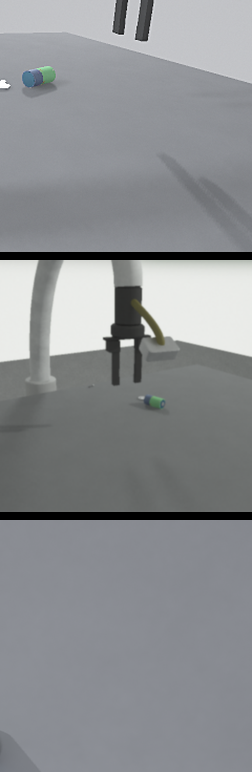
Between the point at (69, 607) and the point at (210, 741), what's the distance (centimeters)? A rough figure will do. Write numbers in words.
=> fifteen centimetres
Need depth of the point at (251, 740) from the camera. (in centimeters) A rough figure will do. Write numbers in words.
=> twenty-six centimetres
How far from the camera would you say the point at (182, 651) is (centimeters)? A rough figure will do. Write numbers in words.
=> twenty-two centimetres
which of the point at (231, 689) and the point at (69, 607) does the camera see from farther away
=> the point at (231, 689)
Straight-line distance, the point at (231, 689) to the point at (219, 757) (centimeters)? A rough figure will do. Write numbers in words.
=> seven centimetres
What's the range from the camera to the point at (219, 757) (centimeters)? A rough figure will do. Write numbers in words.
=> twenty-seven centimetres
